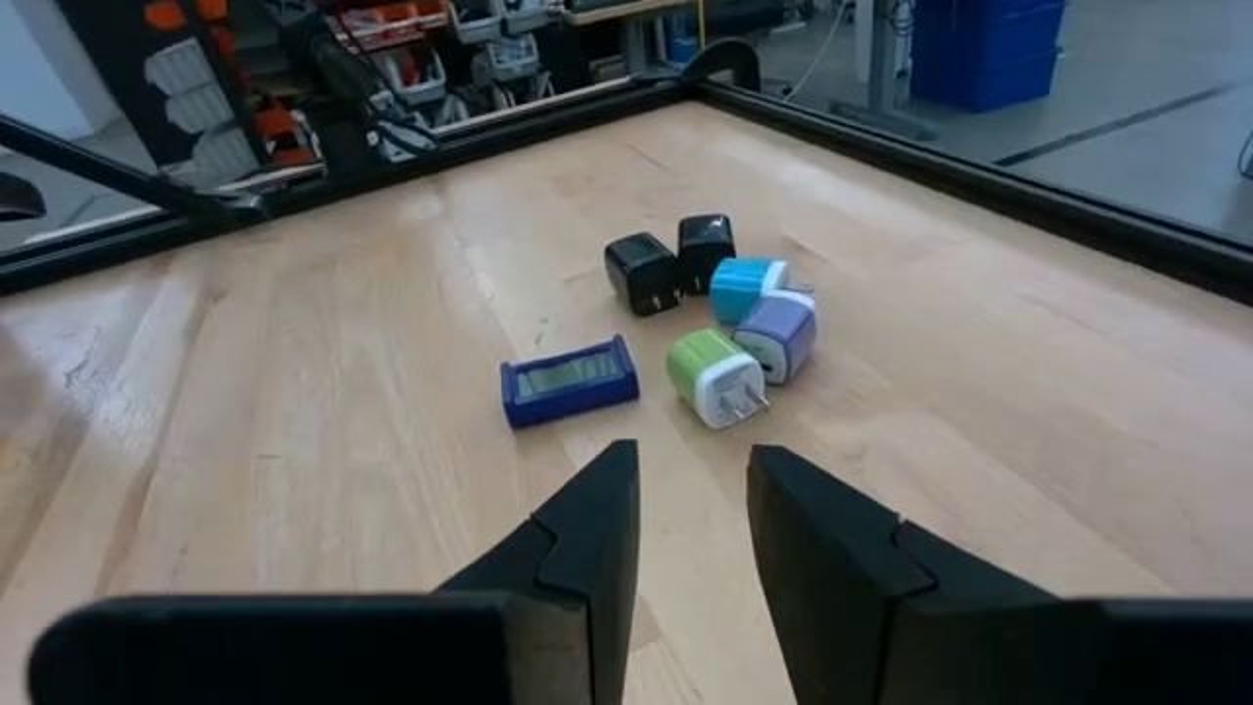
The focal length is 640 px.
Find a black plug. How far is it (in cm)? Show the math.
Location: (641, 263)
Edge pixels: (631, 235), (657, 313)
Span in the image = √((657 - 631)² + (313 - 235)²) = 82 px
True span ≈ 4.7 cm
Distance = focal length × true span / span in the image = 640 × 4.7 / 82 = 36.7 cm
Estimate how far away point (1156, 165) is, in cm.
216.7
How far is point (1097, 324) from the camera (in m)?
0.290
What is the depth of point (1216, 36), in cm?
319.2
